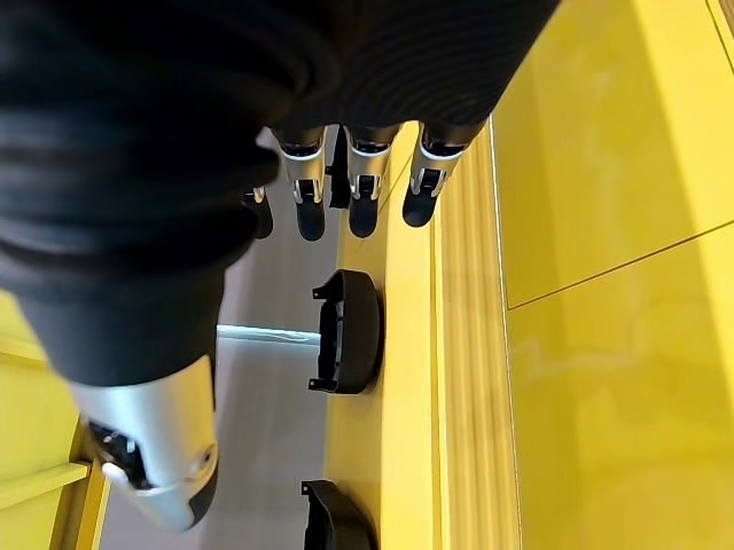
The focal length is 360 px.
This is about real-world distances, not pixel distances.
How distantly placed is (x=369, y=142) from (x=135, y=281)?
108 mm

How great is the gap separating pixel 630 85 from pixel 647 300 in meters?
0.27

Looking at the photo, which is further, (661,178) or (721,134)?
(661,178)

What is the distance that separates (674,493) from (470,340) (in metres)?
0.29

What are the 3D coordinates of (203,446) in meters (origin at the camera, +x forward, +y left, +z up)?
(0.078, 0.032, -0.033)

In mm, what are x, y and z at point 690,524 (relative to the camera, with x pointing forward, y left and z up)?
(333, -321, -218)

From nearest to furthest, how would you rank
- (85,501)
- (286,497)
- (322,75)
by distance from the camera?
(322,75)
(85,501)
(286,497)

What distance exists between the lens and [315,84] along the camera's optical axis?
6.1cm

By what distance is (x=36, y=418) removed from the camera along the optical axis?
46.7 centimetres

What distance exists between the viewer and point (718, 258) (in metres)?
0.34

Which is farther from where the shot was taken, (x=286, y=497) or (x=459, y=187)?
(x=286, y=497)

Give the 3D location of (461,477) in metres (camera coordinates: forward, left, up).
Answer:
(0.245, -0.076, -0.125)

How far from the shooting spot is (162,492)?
76 millimetres

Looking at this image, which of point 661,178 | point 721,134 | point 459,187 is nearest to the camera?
point 459,187

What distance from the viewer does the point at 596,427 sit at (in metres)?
0.44

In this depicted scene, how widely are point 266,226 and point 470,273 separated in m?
0.17

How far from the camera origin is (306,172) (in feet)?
0.49

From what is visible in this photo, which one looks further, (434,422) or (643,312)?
(643,312)

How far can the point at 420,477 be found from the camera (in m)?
0.27

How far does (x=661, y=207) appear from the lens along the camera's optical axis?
39.9 centimetres

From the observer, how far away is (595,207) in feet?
1.57

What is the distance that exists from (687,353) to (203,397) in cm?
46.5

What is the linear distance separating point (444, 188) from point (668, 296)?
0.29m
